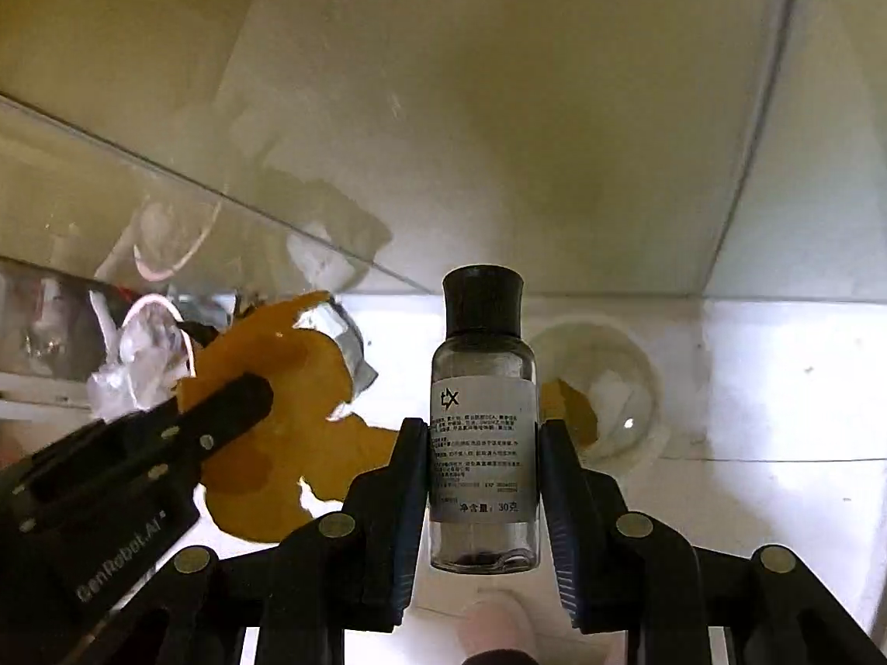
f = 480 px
gripper aperture needed for the small bottle near x=484, y=394? Tell me briefly.
Answer:
Looks like 2.6 cm.
Please tell me the depth of the small bottle near x=484, y=394 as seen from the camera. Tell me briefly.
Answer:
Maybe 11.0 cm.
